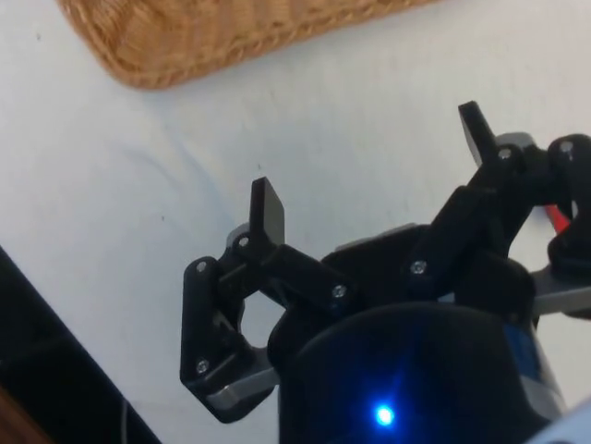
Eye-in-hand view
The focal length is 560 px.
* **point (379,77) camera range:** 44 cm
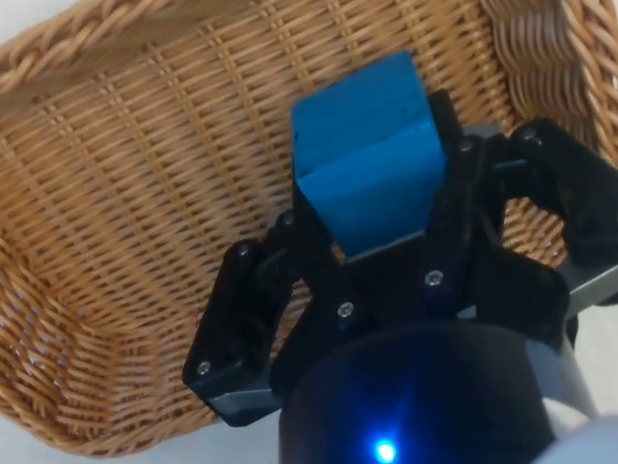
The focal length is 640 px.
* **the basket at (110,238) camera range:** 31 cm
